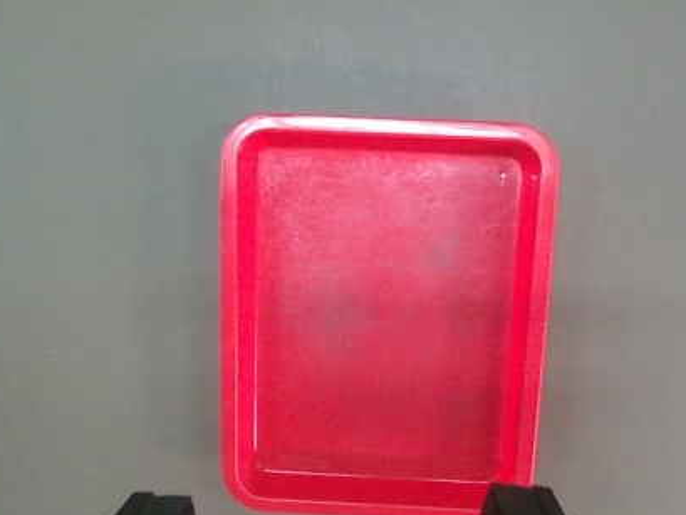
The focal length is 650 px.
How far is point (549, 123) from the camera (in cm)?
52.6
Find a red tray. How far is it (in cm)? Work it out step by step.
Pixel: (388, 244)
Edges: (222, 311), (544, 324)
Apparent size = sqrt((544 - 222)^2 + (324 - 311)^2) = 322 px
Real size: about 26.3 cm
Depth = focal length * real size / apparent size = 650 * 26.3 / 322 = 53.1 cm
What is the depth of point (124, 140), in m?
0.541
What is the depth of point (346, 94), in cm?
52.8
